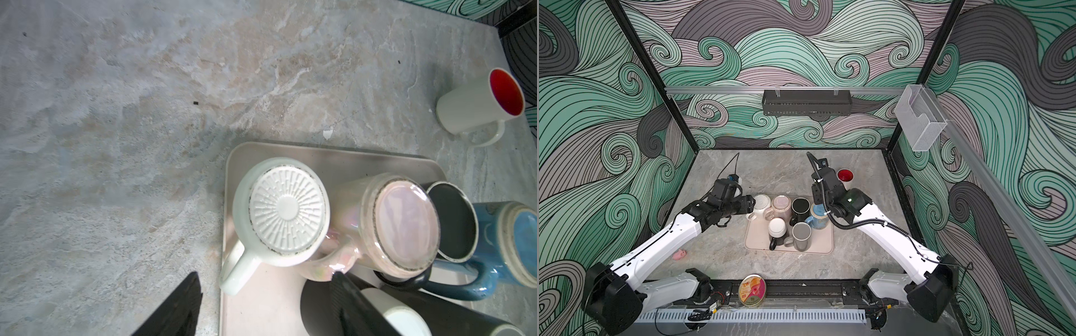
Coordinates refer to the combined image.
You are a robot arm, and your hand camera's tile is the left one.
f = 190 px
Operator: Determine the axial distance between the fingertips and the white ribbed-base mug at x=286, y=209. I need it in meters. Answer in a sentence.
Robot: The axial distance from the jaws to the white ribbed-base mug at x=286, y=209 is 0.073 m.
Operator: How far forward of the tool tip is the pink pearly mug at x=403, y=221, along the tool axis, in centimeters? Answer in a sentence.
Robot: The approach depth from the fingertips to the pink pearly mug at x=403, y=221 is about 6.9 cm.
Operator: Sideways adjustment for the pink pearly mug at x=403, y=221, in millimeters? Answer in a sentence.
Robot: Compared with the fingertips, the pink pearly mug at x=403, y=221 sits off to the side by 124 mm right.
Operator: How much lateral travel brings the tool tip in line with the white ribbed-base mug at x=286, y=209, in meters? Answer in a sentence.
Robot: The left/right displacement of the white ribbed-base mug at x=286, y=209 relative to the tool tip is 0.019 m right.
